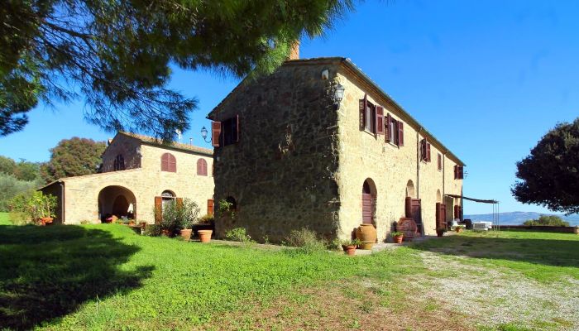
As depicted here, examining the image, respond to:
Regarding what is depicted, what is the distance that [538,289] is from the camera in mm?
5605

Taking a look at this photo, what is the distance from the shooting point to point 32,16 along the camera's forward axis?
146 inches

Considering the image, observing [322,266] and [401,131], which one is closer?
[322,266]

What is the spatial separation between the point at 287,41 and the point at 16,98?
12.4 ft

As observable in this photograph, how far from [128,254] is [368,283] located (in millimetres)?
5397

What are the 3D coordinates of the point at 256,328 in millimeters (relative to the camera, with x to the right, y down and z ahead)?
(-352, 1718, 3697)

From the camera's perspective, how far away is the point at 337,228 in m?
9.73

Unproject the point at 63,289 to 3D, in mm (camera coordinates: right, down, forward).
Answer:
(-3330, 1820, 5176)

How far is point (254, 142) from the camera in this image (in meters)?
12.4

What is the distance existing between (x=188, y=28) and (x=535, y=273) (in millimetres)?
7488

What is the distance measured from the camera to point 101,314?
4055 millimetres

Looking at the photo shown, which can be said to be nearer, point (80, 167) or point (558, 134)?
point (558, 134)

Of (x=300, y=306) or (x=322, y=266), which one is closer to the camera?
(x=300, y=306)

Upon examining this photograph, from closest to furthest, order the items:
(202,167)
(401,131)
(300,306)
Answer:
1. (300,306)
2. (401,131)
3. (202,167)

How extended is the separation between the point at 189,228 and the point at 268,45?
424 inches

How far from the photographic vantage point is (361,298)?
4.79 metres

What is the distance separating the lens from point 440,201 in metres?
20.7

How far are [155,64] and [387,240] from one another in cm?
1030

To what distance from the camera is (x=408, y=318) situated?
407cm

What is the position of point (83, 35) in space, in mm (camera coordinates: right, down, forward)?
(-2469, -1549, 4207)

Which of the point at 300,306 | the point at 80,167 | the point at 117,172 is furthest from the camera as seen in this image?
the point at 80,167

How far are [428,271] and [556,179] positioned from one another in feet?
70.2

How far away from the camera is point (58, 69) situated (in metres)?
4.62
